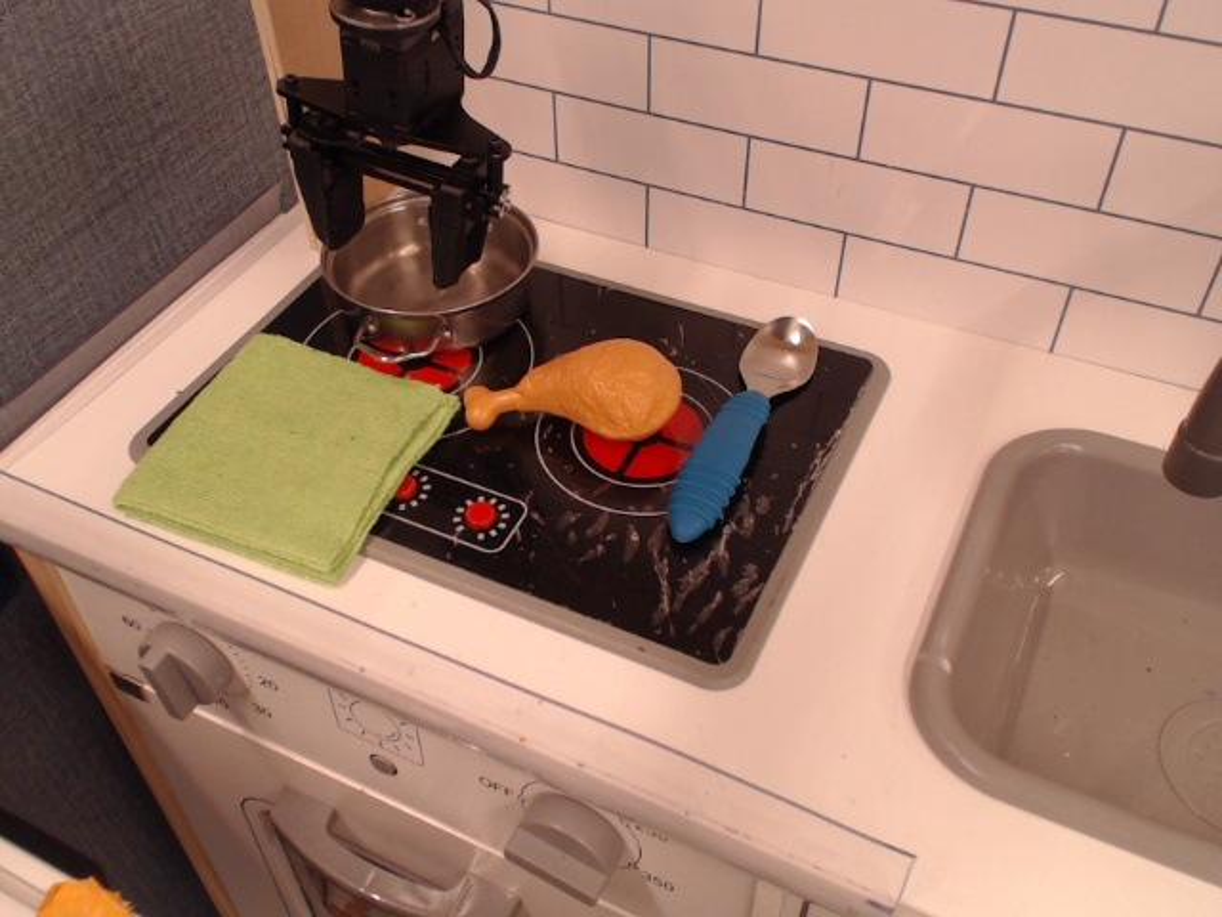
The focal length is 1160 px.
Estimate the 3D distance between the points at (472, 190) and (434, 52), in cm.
5.3
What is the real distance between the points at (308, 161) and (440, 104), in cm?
5.9
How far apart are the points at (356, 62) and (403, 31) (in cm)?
2.9
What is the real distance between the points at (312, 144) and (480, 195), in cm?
7.3
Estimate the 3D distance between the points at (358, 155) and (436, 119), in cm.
3.8
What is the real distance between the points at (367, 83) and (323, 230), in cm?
7.8
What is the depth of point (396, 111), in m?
0.441
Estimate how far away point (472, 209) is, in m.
0.462
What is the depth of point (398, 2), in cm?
41.3
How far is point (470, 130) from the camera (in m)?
0.454
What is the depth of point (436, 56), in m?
0.445
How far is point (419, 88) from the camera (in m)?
0.441
